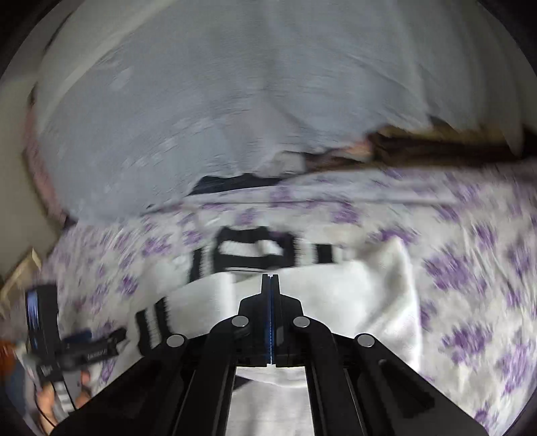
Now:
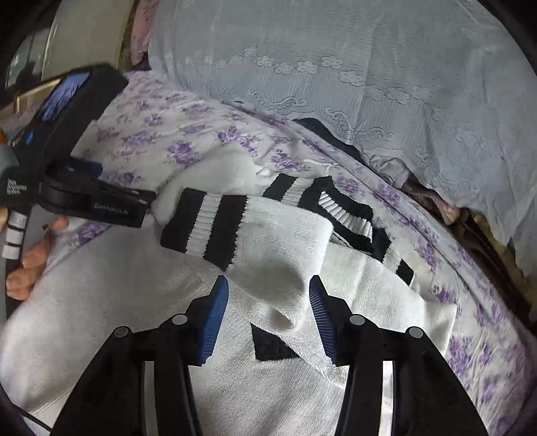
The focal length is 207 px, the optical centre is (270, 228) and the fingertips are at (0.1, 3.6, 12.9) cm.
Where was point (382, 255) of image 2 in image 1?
[292, 258]
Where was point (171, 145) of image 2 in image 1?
[118, 286]
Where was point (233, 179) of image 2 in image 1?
[159, 286]
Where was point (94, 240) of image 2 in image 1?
[110, 376]
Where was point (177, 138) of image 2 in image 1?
[119, 276]
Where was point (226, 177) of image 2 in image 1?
[154, 288]
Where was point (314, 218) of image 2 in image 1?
[208, 280]
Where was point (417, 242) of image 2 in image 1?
[328, 214]
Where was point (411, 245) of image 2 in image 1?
[324, 222]
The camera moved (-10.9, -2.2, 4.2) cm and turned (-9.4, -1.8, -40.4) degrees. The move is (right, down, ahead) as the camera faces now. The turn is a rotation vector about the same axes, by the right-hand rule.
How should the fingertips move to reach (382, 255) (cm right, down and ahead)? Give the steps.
Same point in image 1: (292, 258)
Lens distortion: too large to triangulate
Depth ≈ 21.7 cm
Right of the camera ≈ 13.2 cm
Down from the camera ≈ 3.2 cm
From the fingertips = (right, down, depth) - fingertips = (13.2, 3.2, 21.7) - (0.1, 3.6, 12.9) = (13.1, -0.4, 8.8) cm
Would closing now pinch that exact spot? no
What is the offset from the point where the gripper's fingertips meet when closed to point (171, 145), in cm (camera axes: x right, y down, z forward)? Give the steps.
Same point in image 1: (118, 286)
Lens distortion: too large to triangulate
Depth ≈ 25.4 cm
Right of the camera ≈ -14.2 cm
Down from the camera ≈ -11.8 cm
From the fingertips = (right, down, depth) - fingertips = (-14.2, -11.8, 25.4) - (0.1, 3.6, 12.9) = (-14.3, -15.4, 12.5) cm
Would closing now pinch that exact spot? no
